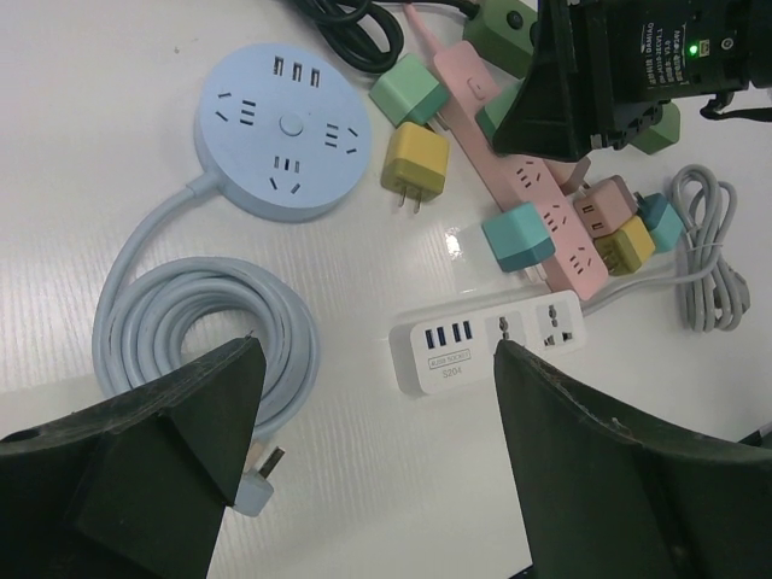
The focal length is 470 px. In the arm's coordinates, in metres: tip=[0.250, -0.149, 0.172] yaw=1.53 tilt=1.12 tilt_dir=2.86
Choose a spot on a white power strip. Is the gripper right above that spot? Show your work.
White power strip: pixel (440, 355)
Spot straight below the gripper: (290, 356)
Gap right in the picture ≈ 0.107 m
Gap up in the picture ≈ 0.005 m
Picture right, in the arm's axes = (cos(yaw), sin(yaw)) = (cos(1.53), sin(1.53)) = (0.041, 0.999)
Picture up, in the arm's axes = (-sin(yaw), cos(yaw)) = (-0.999, 0.041)
Move = gap right × picture right + gap up × picture up = 0.107 × (0.041, 0.999) + 0.005 × (-0.999, 0.041) = (-0.001, 0.107) m
Goal = tip + move = (0.250, -0.149) + (-0.001, 0.107) = (0.249, -0.042) m
Length of the move = √((-0.001)² + 0.107²) = 0.107 m
Lined up (within 0.02 m)? 0.107 ≥ 0.02, so no
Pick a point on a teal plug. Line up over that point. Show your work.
Teal plug: pixel (521, 244)
Spot straight below the gripper: (290, 356)
Gap right in the picture ≈ 0.175 m
Gap up in the picture ≈ 0.089 m
Picture right, in the arm's axes = (cos(yaw), sin(yaw)) = (cos(1.53), sin(1.53)) = (0.041, 0.999)
Picture up, in the arm's axes = (-sin(yaw), cos(yaw)) = (-0.999, 0.041)
Move = gap right × picture right + gap up × picture up = 0.175 × (0.041, 0.999) + 0.089 × (-0.999, 0.041) = (-0.082, 0.178) m
Goal = tip + move = (0.250, -0.149) + (-0.082, 0.178) = (0.168, 0.029) m
Length of the move = √((-0.082)² + 0.178²) = 0.196 m
Lined up to begin with (within 0.02 m)? 0.196 ≥ 0.02, so no
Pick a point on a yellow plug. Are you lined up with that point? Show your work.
Yellow plug: pixel (416, 157)
Spot straight below the gripper: (290, 356)
Gap right in the picture ≈ 0.089 m
Gap up in the picture ≈ 0.143 m
Picture right, in the arm's axes = (cos(yaw), sin(yaw)) = (cos(1.53), sin(1.53)) = (0.041, 0.999)
Picture up, in the arm's axes = (-sin(yaw), cos(yaw)) = (-0.999, 0.041)
Move = gap right × picture right + gap up × picture up = 0.089 × (0.041, 0.999) + 0.143 × (-0.999, 0.041) = (-0.139, 0.095) m
Goal = tip + move = (0.250, -0.149) + (-0.139, 0.095) = (0.111, -0.054) m
Length of the move = √((-0.139)² + 0.095²) = 0.168 m
Lined up (within 0.02 m)? 0.168 ≥ 0.02, so no
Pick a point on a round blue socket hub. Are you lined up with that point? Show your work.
Round blue socket hub: pixel (282, 126)
Spot straight below the gripper: (290, 356)
Gap right in the picture ≈ -0.007 m
Gap up in the picture ≈ 0.141 m
Picture right, in the arm's axes = (cos(yaw), sin(yaw)) = (cos(1.53), sin(1.53)) = (0.041, 0.999)
Picture up, in the arm's axes = (-sin(yaw), cos(yaw)) = (-0.999, 0.041)
Move = gap right × picture right + gap up × picture up = -0.007 × (0.041, 0.999) + 0.141 × (-0.999, 0.041) = (-0.141, -0.001) m
Goal = tip + move = (0.250, -0.149) + (-0.141, -0.001) = (0.109, -0.150) m
Length of the move = √((-0.141)² + (-0.001)²) = 0.141 m
Lined up (within 0.02 m)? 0.141 ≥ 0.02, so no
